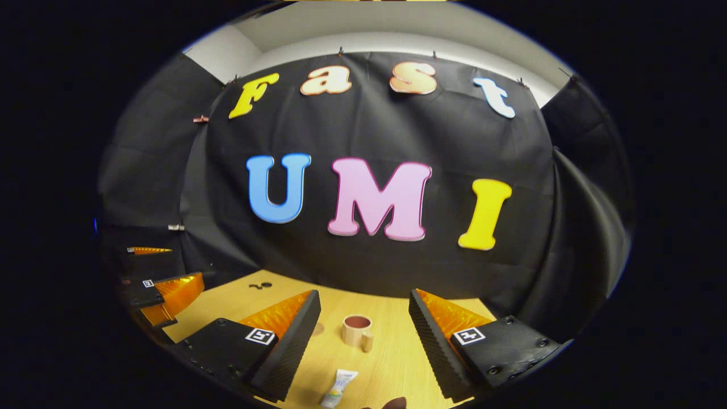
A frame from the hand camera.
dist the spot at pixel (347, 139) to the spot at pixel (282, 108) (centimeters): 36.8
which farther the spot at pixel (305, 264) or the spot at pixel (517, 199): spot at pixel (305, 264)
camera range to the spot at pixel (282, 108) (centimeters): 63.1
the spot at pixel (333, 264) camera range (centimeters): 70.6
sensor-to-spot at pixel (242, 238) distance (centimeters): 73.7
estimated depth of the spot at pixel (255, 160) (centimeters): 65.5
